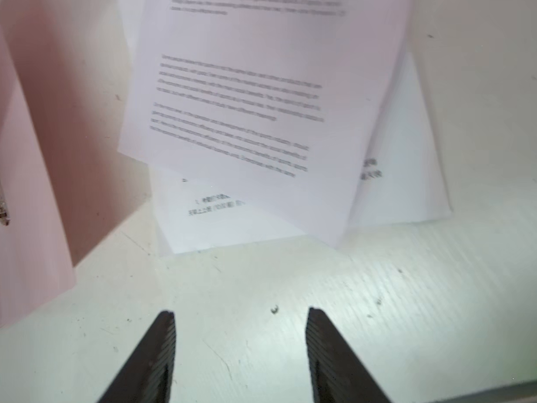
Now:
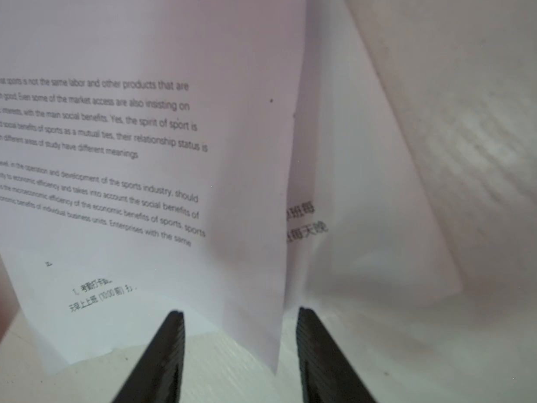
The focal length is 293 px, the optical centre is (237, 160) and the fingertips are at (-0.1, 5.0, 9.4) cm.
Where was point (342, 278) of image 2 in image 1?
[385, 205]
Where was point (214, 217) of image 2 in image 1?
[316, 161]
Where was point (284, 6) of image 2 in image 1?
[384, 58]
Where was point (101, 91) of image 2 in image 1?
[265, 80]
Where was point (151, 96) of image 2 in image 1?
[296, 88]
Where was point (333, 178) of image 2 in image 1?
[391, 147]
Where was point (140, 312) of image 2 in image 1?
[242, 219]
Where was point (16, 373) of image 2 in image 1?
[112, 266]
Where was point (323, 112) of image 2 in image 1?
[393, 111]
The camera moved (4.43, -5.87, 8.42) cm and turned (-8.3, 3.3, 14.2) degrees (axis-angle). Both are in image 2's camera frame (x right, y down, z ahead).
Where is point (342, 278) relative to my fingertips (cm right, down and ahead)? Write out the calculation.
Match in image 1: (385, 205)
Lens distortion: small
Corrected for the turn = (385, 205) rotated by (8.3, -3.3, -14.2) degrees = (365, 128)
Shift in y = 128 - 278 = -150 px
Pixels from centre = 128 - 160 = -32 px
Depth = (focal length * move down - pixels from centre * move ahead) / shift = (293 * (-5.87) - (-32) * 8.42) / (-150) = (-1719.91 - (-269.44)) / (-150) = -1450.47 / (-150) = 9.7 cm
Right of the camera: about 3.5 cm
Down from the camera: about 3.7 cm
From the fingertips = (right, down, depth) - fingertips = (3.5, 3.7, 9.7) - (-0.1, 5.0, 9.4) = (3.6, -1.3, 0.3) cm
Between the fingers? maybe
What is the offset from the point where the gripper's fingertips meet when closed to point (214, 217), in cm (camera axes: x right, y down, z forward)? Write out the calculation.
Match in image 1: (316, 161)
Lens distortion: small
Corrected for the turn = (316, 161) rotated by (8.3, -3.3, -14.2) degrees = (292, 102)
Shift in y = 102 - 217 = -115 px
Pixels from centre = 102 - 160 = -58 px
Depth = (focal length * move down - pixels from centre * move ahead) / shift = (293 * (-5.87) - (-58) * 8.42) / (-115) = (-1719.91 - (-488.36)) / (-115) = -1231.55 / (-115) = 10.7 cm
Right of the camera = (x - centre x) * depth / focal length = (214 - 237) * 10.7 / 293 = -0.8 cm
Down from the camera = (y - centre y) * depth / focal length = (217 - 160) * 10.7 / 293 = 2.1 cm
From the fingertips = (right, down, depth) - fingertips = (-0.8, 2.1, 10.7) - (-0.1, 5.0, 9.4) = (-0.7, -2.9, 1.3) cm
Between the fingers? no
